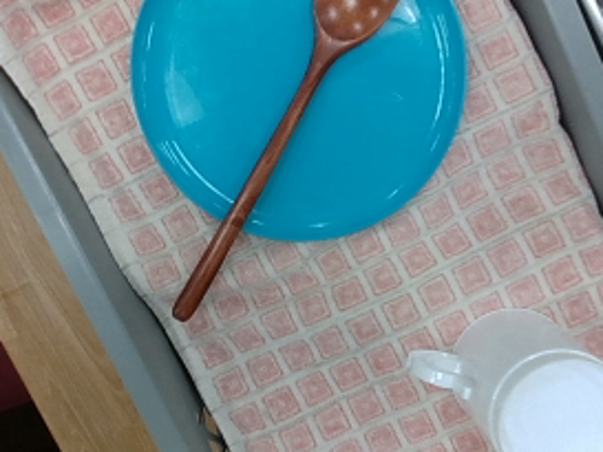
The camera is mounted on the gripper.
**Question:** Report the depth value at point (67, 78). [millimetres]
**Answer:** 374 millimetres.

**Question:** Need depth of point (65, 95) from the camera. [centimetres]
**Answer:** 37.5 centimetres.

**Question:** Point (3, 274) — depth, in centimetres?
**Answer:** 48.7 centimetres.

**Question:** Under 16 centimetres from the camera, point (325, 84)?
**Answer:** No.

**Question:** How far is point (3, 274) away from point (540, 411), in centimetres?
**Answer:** 37.0 centimetres.

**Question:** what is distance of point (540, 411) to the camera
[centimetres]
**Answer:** 30.8 centimetres.

